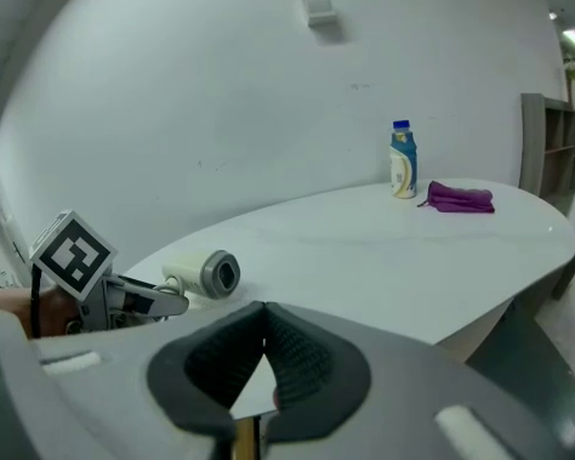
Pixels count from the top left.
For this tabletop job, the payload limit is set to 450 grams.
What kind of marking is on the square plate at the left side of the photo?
A black-and-white square marker pattern
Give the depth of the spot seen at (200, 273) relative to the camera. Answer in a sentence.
The depth is 22.7 cm.
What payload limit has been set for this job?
The payload limit is 450 grams.
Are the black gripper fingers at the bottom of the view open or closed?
Closed, with tips together
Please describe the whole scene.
A white table with a rounded edge stands against a pale wall, with a blue and white bottle and a purple cloth on it. A cream cylindrical object with a grey end lies on the left, next to a device carrying a black-and-white marker. Black gripper fingers are visible at the bottom, and a grey shelf unit stands at the right.
